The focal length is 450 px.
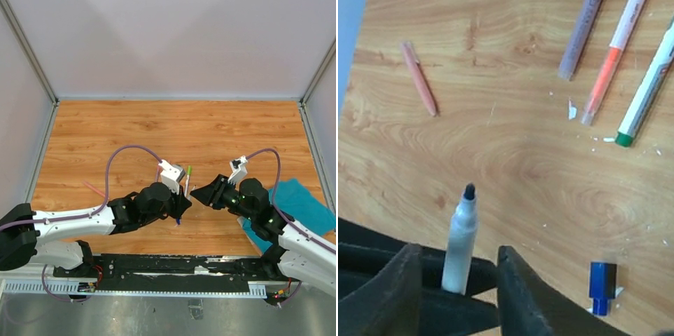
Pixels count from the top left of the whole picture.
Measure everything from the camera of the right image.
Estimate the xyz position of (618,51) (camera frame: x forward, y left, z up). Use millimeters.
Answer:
(307, -74, 77)

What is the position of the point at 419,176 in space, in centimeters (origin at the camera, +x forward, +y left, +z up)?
(48.4, 9.5, -1.0)

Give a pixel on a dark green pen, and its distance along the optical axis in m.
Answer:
[673,39], 0.276 m

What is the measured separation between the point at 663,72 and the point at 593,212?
98 mm

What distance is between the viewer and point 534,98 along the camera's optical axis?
367mm

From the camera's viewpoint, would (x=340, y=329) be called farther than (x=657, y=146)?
No

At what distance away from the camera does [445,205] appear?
43.7cm

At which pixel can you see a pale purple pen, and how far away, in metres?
(593,5), 0.328 metres

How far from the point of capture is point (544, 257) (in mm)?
330

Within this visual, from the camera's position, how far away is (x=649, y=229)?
274 mm

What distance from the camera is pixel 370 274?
0.535ft

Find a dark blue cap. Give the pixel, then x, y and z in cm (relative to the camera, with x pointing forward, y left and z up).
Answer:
(601, 286), at (27.6, -5.8, -7.3)

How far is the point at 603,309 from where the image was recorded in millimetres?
278

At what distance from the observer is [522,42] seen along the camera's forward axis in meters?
0.392

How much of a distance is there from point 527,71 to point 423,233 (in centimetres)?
19.8

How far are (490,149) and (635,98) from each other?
14.9 cm

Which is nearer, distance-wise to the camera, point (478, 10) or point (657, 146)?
point (657, 146)

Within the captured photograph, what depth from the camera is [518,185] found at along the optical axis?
1.194 feet

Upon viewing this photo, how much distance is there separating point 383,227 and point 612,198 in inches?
12.70

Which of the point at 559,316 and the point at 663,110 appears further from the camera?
the point at 663,110

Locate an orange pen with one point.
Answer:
[628,22]
